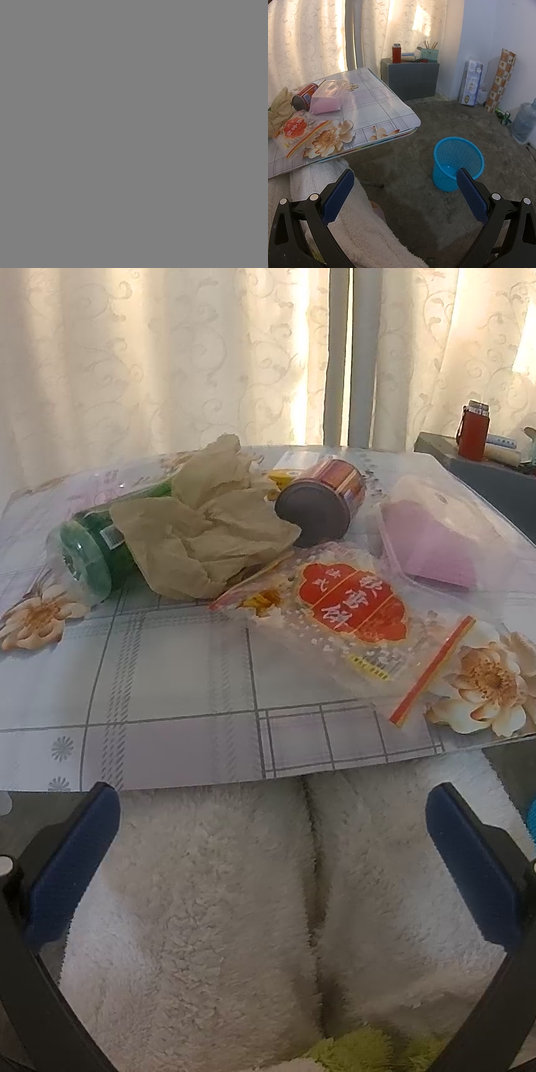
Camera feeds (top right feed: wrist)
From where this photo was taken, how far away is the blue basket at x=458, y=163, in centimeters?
About 65.8 cm
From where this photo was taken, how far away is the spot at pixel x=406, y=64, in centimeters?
About 102.8 cm
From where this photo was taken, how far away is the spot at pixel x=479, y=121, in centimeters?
About 109.4 cm
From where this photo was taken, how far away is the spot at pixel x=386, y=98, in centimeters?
About 35.4 cm
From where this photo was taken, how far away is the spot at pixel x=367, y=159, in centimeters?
About 75.8 cm
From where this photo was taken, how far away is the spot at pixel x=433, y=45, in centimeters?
About 103.0 cm
